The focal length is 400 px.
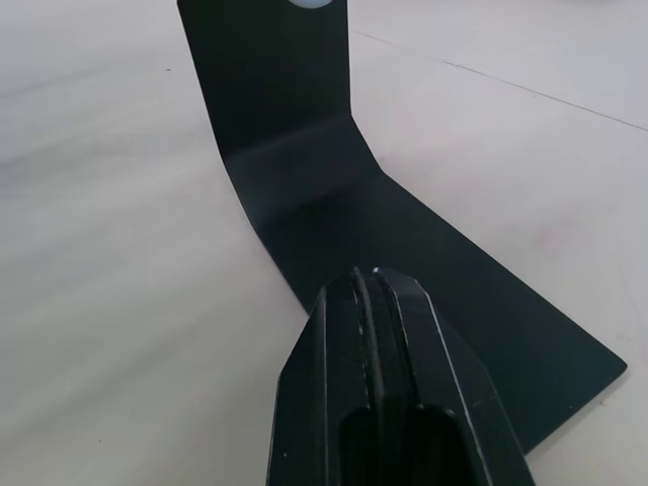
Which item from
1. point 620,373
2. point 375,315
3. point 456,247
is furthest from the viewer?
point 456,247

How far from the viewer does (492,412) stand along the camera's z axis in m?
0.058

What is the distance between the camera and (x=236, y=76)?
0.123m

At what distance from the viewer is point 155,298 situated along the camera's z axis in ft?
0.385

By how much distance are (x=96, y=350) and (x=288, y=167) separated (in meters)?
0.079

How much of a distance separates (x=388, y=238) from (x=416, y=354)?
64mm

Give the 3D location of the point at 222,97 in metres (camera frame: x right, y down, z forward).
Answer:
(-0.030, -0.044, 0.125)

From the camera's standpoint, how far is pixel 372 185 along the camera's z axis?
14.1cm

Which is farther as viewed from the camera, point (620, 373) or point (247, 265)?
point (247, 265)

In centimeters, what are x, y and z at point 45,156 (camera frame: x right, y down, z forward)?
(-12.5, -3.8, 18.1)

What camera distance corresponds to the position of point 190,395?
0.094m

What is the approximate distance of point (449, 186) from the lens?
147 mm

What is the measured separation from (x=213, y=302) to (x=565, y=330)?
0.311 ft

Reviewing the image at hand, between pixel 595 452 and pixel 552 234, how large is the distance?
65 millimetres

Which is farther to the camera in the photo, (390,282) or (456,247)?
(456,247)

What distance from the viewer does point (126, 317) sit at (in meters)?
0.113

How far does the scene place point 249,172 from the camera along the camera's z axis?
13.4cm

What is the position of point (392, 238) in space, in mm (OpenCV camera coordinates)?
(23, 0, 124)

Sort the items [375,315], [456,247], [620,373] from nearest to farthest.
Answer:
[375,315] → [620,373] → [456,247]

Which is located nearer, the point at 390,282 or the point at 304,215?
the point at 390,282

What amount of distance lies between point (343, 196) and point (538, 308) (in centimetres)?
6.8

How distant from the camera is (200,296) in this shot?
117mm
